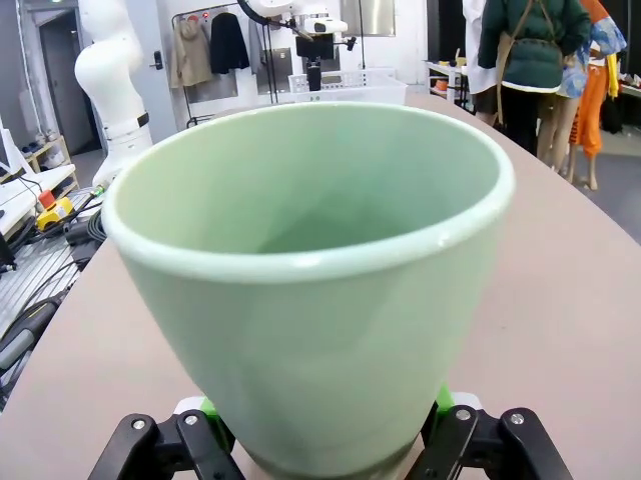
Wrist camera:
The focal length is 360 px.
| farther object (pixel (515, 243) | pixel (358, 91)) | Pixel (358, 91) |
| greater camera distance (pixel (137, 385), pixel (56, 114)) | Pixel (56, 114) |
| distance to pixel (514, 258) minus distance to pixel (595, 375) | 10.9 centimeters |
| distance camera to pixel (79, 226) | 64.6 centimeters |
